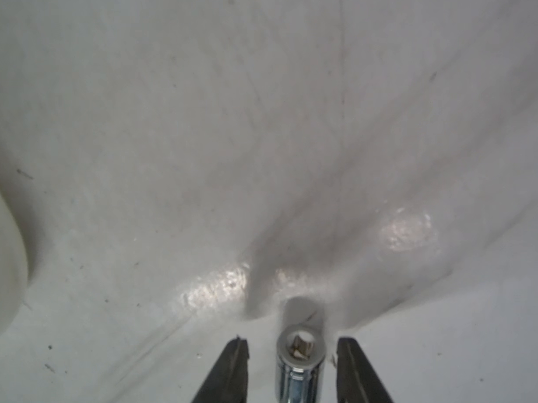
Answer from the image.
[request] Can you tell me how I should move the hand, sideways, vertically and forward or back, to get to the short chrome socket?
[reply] 0.1 cm right; 0.1 cm down; 0.4 cm back
